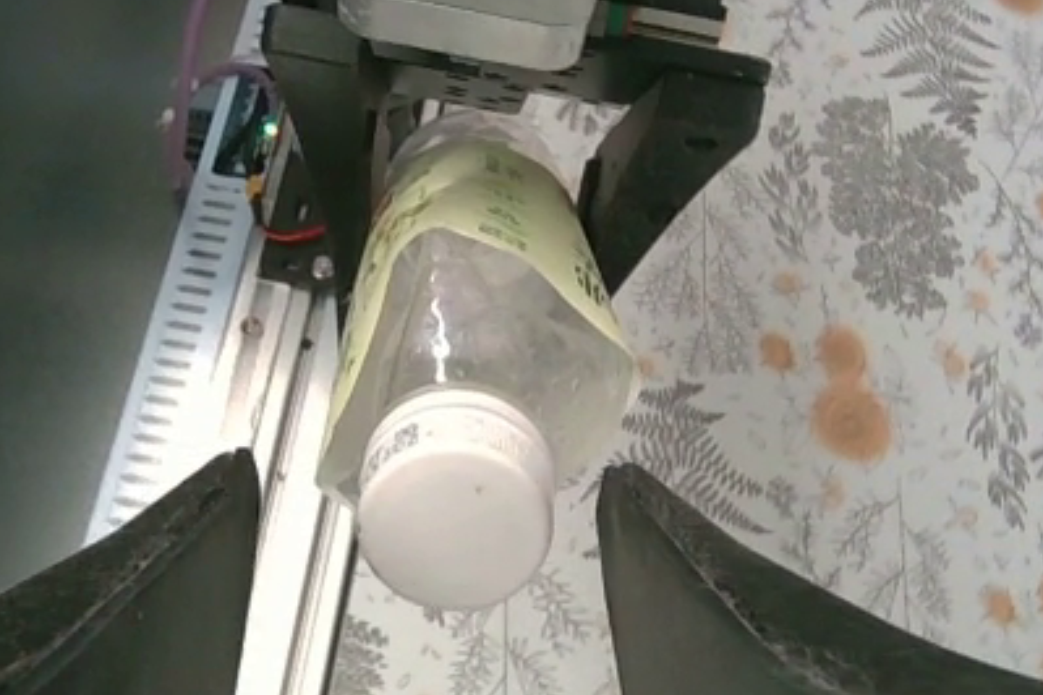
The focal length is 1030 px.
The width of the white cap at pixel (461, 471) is 29 mm.
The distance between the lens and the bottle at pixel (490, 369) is 175 mm.
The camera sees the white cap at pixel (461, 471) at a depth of 148 mm.
